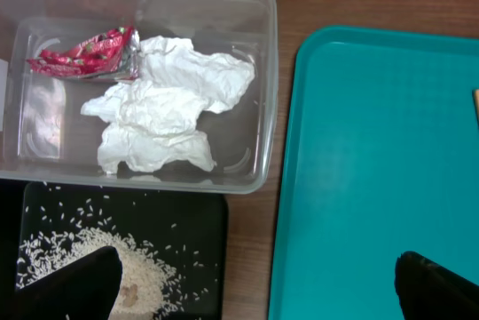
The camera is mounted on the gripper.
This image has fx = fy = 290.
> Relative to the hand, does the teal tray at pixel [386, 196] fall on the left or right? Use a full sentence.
Relative to the end effector, the teal tray falls on the right.
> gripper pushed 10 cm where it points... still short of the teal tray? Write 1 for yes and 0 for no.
1
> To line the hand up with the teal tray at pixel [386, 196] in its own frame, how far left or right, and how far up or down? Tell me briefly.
Shift 15.3 cm right and 11.9 cm down.
